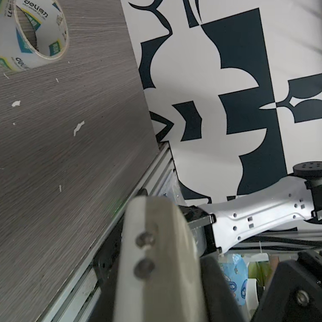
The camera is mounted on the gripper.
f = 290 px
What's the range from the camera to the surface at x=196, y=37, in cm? Approximately 65.0 cm.
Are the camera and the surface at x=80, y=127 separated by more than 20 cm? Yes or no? Yes.
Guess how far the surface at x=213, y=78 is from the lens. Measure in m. Approximately 0.679 m.
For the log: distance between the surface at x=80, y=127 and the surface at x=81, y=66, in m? Approximately 0.094 m.
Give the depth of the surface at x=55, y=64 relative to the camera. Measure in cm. Approximately 38.6 cm.
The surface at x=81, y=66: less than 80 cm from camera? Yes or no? Yes.
